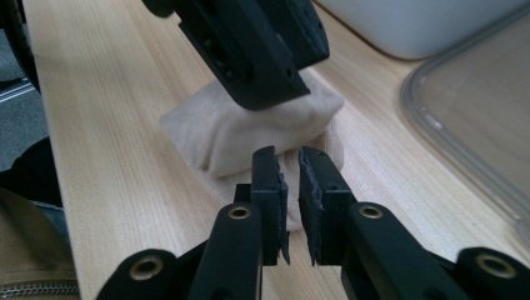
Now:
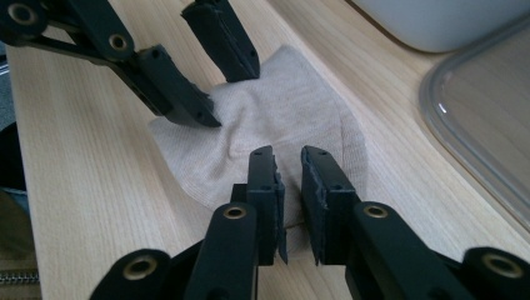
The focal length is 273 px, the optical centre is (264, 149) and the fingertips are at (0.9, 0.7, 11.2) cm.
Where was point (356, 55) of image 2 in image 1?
[345, 64]
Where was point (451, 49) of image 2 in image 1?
[428, 55]
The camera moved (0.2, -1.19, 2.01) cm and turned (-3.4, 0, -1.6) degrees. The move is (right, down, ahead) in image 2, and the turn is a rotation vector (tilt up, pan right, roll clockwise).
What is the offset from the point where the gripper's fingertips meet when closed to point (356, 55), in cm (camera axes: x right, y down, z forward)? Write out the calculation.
Match in image 1: (345, 64)
Lens distortion: small
Without the rotation = (345, 64) rotated by (3.4, 0, 1.6) degrees = (349, 48)
Disparity in x = 349 - 356 = -7 px, too small to triangulate
Depth ≈ 16.7 cm
Right of the camera = (x - centre x) * depth / focal length = (356 - 264) * 16.7 / 273 = 5.6 cm
Down from the camera = (y - centre y) * depth / focal length = (55 - 149) * 16.7 / 273 = -5.8 cm
From the fingertips = (right, down, depth) - fingertips = (5.6, -5.8, 16.7) - (0.9, 0.7, 11.2) = (4.7, -6.5, 5.5) cm
Between the fingers? no
